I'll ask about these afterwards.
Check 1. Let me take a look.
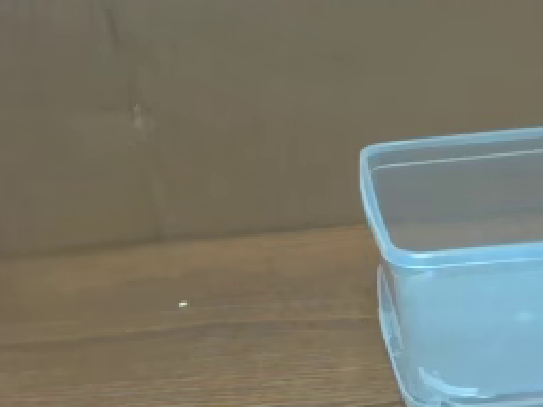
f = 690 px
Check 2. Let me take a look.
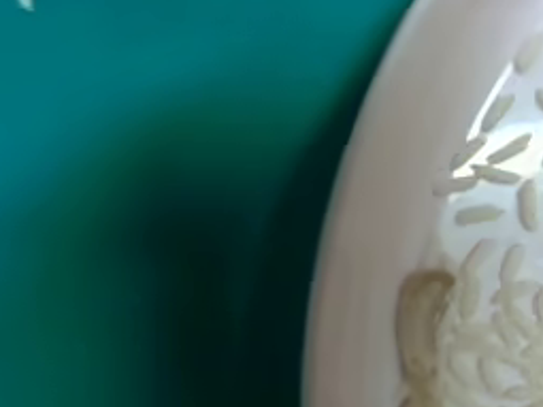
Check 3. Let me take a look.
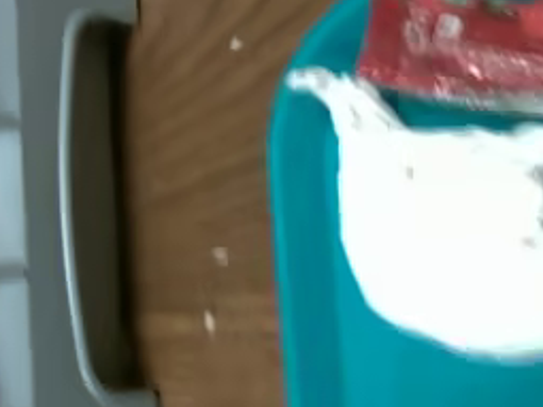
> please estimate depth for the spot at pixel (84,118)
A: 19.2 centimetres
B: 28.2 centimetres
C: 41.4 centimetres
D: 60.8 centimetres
B: 28.2 centimetres
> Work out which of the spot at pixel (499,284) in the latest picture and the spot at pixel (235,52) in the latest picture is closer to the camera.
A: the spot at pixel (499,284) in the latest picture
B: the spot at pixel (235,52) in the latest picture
A: the spot at pixel (499,284) in the latest picture
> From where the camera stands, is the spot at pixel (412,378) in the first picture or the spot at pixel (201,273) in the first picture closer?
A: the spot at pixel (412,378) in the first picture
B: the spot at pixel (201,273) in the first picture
A: the spot at pixel (412,378) in the first picture
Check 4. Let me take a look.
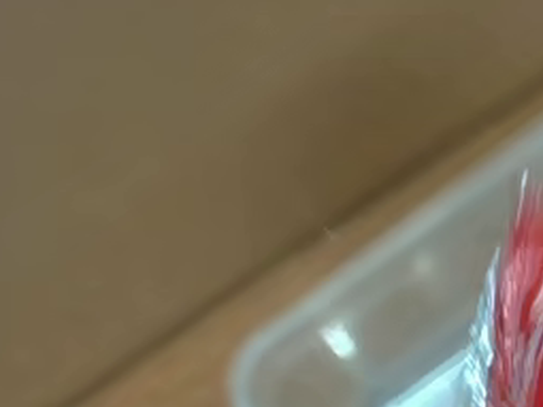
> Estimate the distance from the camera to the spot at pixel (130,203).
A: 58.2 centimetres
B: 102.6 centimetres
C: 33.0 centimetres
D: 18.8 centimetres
C: 33.0 centimetres
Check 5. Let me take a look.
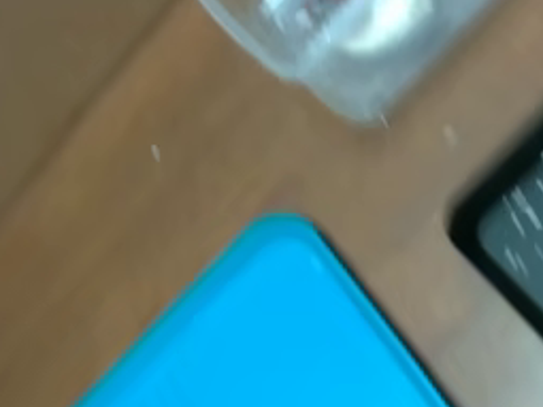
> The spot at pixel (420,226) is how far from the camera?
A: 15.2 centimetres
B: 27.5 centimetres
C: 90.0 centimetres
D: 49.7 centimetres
D: 49.7 centimetres
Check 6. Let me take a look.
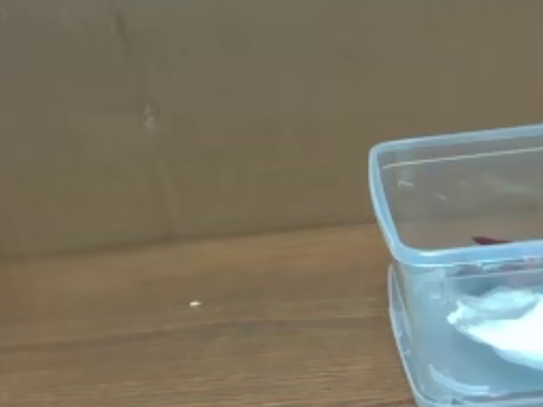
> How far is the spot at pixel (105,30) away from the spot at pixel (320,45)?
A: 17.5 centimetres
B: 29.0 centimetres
A: 17.5 centimetres
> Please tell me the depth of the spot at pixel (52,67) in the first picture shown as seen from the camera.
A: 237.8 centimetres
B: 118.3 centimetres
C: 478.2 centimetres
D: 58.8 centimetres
D: 58.8 centimetres
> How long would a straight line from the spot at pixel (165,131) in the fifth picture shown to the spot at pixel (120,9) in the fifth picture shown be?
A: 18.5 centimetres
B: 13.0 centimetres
B: 13.0 centimetres
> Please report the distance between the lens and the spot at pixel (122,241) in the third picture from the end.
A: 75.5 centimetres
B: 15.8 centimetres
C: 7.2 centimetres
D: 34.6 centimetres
D: 34.6 centimetres
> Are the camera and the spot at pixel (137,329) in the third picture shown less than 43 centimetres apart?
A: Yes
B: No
A: Yes
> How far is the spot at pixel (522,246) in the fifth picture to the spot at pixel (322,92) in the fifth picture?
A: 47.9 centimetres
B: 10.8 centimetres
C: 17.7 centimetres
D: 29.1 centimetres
C: 17.7 centimetres
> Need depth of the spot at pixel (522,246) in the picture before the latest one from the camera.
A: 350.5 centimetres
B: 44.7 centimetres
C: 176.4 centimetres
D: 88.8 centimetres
B: 44.7 centimetres
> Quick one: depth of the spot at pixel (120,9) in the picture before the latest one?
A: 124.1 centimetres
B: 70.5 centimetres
B: 70.5 centimetres
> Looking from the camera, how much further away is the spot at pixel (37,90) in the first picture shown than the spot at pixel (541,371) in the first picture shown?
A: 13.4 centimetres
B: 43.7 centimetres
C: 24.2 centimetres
C: 24.2 centimetres
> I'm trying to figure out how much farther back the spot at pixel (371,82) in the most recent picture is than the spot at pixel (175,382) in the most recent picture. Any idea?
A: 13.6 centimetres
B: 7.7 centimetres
A: 13.6 centimetres
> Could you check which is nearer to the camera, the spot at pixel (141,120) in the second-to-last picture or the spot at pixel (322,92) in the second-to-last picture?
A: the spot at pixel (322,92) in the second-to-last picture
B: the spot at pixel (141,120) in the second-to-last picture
A: the spot at pixel (322,92) in the second-to-last picture
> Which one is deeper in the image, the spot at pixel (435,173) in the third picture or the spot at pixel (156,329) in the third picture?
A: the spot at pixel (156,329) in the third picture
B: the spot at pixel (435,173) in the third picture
A: the spot at pixel (156,329) in the third picture
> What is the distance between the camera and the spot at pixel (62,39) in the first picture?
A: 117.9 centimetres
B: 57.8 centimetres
B: 57.8 centimetres
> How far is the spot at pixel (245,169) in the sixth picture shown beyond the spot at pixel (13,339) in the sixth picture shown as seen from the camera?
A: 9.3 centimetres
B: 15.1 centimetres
A: 9.3 centimetres
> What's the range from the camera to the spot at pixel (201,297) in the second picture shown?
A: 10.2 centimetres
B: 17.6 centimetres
A: 10.2 centimetres
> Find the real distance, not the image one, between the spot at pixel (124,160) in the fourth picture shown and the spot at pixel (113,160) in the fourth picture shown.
0.5 centimetres
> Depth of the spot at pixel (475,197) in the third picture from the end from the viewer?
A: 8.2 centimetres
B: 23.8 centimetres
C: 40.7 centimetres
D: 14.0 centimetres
B: 23.8 centimetres
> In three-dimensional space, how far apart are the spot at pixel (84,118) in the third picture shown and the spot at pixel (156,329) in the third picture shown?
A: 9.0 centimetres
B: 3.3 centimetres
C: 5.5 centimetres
A: 9.0 centimetres
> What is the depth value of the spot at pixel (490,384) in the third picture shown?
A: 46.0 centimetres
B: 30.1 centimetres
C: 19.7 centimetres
C: 19.7 centimetres
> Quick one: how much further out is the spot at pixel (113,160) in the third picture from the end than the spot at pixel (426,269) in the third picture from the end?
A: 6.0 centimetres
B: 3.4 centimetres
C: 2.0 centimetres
A: 6.0 centimetres
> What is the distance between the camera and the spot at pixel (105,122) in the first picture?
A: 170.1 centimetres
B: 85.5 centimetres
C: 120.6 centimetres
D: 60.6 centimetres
D: 60.6 centimetres
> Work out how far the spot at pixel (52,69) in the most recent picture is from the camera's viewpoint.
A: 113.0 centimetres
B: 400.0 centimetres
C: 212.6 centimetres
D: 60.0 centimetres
D: 60.0 centimetres
